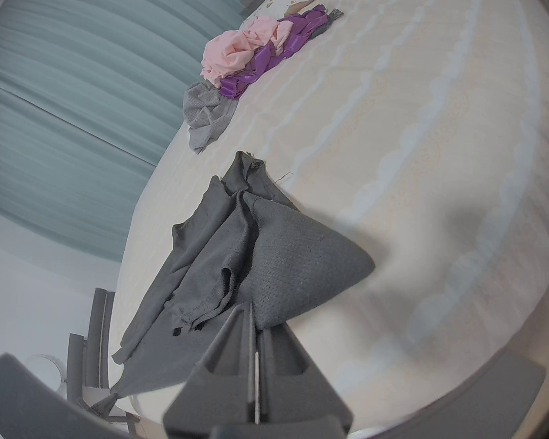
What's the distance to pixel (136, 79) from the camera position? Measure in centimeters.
Estimated at 91.5 cm.
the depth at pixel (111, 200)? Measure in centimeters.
Somewhere near 143.2 cm.
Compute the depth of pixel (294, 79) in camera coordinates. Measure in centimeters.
It's 24.7 cm away.
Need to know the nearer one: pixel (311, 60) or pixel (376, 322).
It looks like pixel (376, 322) is nearer.
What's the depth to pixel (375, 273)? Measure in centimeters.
The depth is 9.9 cm.
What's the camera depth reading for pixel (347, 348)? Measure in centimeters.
About 9.1 cm from the camera.
